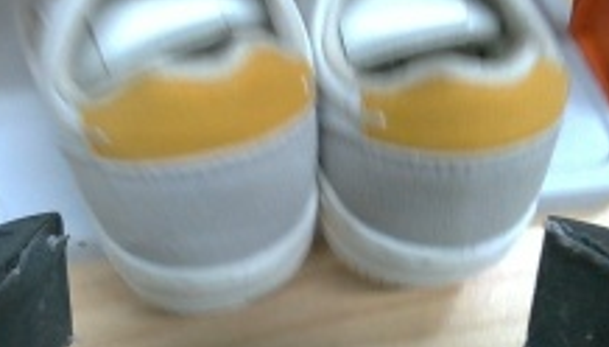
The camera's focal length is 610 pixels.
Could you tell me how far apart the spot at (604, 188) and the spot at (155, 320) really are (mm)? 146 mm
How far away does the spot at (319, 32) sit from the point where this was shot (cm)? 14.2 cm
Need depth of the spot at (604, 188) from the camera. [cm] 20.1 cm
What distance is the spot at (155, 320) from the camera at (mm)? 168 mm
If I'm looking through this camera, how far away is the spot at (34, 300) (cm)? 8.1 cm
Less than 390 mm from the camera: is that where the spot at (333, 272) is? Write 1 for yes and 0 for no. 1
